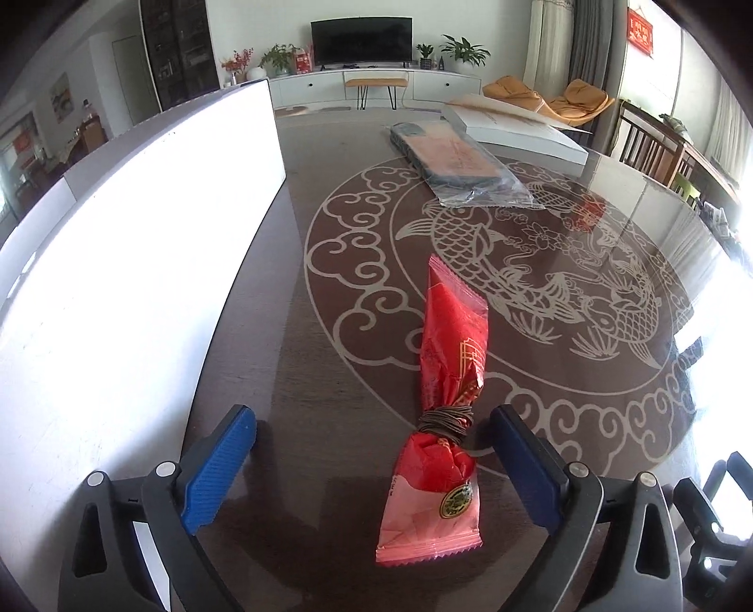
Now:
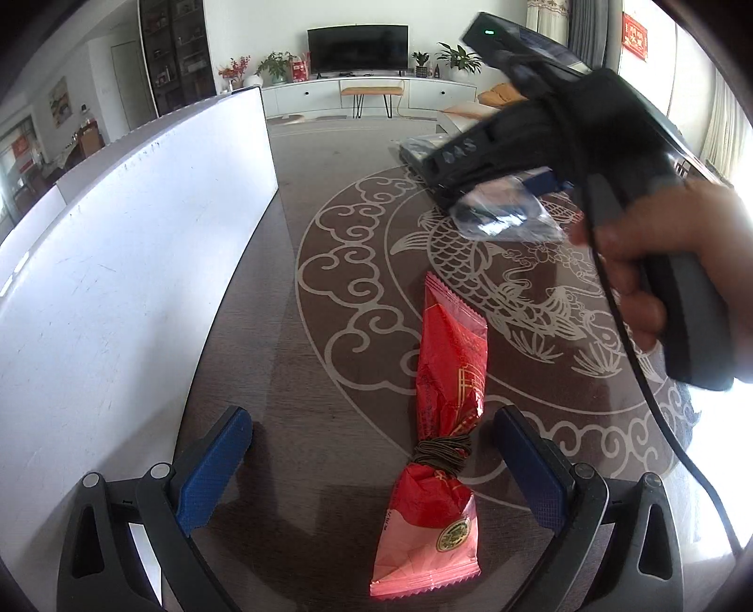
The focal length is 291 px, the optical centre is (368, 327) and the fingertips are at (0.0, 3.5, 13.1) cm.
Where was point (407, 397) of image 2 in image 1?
[412, 372]
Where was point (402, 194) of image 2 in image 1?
[407, 183]
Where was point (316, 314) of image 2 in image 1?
[324, 295]
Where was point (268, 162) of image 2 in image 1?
[277, 152]
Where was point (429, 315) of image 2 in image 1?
[432, 293]
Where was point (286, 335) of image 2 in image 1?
[295, 315]
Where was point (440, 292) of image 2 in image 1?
[443, 272]
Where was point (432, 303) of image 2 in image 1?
[435, 282]
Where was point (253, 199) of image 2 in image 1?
[262, 188]
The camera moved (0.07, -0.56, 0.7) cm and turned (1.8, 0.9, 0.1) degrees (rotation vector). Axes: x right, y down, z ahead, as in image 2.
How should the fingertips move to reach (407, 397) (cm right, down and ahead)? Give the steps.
In image 1: (412, 372)
Lens distortion: small
Corrected for the turn = (412, 372) rotated by (-1.8, -0.9, -0.1) degrees = (408, 381)
Shift in y = 381 - 397 = -16 px
Pixels from centre = 381 - 327 = 54 px
Depth = (focal length · move down - pixels from centre · move ahead) / shift = (291 · (-0.56) - 54 · 0.7) / (-16) = (-162.96 - 37.8) / (-16) = -200.76 / (-16) = 12.5 cm
Right of the camera = (x - centre x) · depth / focal length = (407 - 368) · 12.5 / 291 = 1.7 cm
Down from the camera = (y - centre y) · depth / focal length = (397 - 327) · 12.5 / 291 = 3.0 cm
Offset = (right, down, depth) - fingertips = (1.7, 3.0, 12.5) - (0.0, 3.5, 13.1) = (1.7, -0.5, -0.6) cm
Between the fingers? yes
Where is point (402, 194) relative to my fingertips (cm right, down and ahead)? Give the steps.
In image 1: (407, 183)
Lens distortion: small
Corrected for the turn = (407, 183) rotated by (-1.8, -0.9, -0.1) degrees = (402, 194)
Shift in x = 402 - 402 = 0 px, too small to triangulate
Depth by eye ≈ 22.2 cm
Right of the camera ≈ 2.8 cm
Down from the camera ≈ -11.0 cm
Offset = (right, down, depth) - fingertips = (2.8, -11.0, 22.2) - (0.0, 3.5, 13.1) = (2.8, -14.5, 9.1) cm
Between the fingers? no
